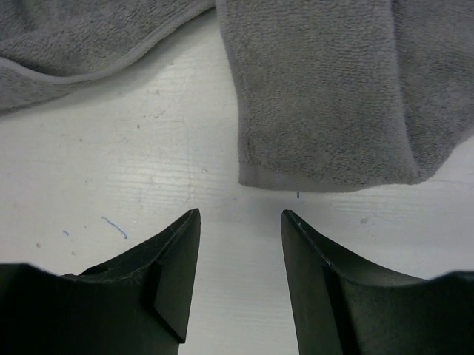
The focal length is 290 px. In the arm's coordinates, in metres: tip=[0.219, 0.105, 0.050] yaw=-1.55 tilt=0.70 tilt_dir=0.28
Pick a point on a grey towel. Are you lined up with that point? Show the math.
Grey towel: at (354, 89)
Going straight down, the gripper lands at: (254, 197)
Error right in the image ≈ 0.055 m
Error up in the image ≈ 0.065 m
Image right, in the arm's axes = (cos(yaw), sin(yaw)) = (cos(-1.55), sin(-1.55)) = (0.021, -1.000)
Image up, in the arm's axes = (-sin(yaw), cos(yaw)) = (1.000, 0.021)
Move = error right · image right + error up · image up = 0.055 · (0.021, -1.000) + 0.065 · (1.000, 0.021) = (0.066, -0.054) m
Target = tip + move = (0.219, 0.105) + (0.066, -0.054) = (0.285, 0.051) m
Length of the move = √(0.066² + (-0.054)²) = 0.085 m
Lined up (within 0.02 m)? 0.085 ≥ 0.02, so no
